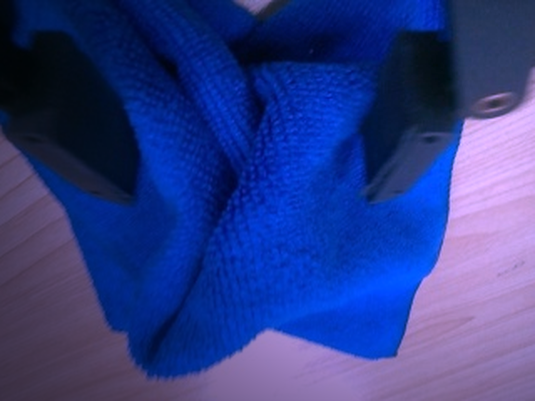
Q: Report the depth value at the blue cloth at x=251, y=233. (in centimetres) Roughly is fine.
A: 8
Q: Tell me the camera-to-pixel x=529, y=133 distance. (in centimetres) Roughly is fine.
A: 14
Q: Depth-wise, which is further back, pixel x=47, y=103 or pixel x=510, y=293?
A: pixel x=510, y=293
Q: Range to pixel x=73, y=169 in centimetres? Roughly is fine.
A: 8
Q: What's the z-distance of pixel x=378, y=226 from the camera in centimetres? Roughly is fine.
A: 11
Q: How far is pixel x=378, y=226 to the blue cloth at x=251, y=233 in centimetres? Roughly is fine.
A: 5
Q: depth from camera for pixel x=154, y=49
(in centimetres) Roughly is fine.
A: 8
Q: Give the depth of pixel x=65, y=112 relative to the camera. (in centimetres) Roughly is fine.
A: 7
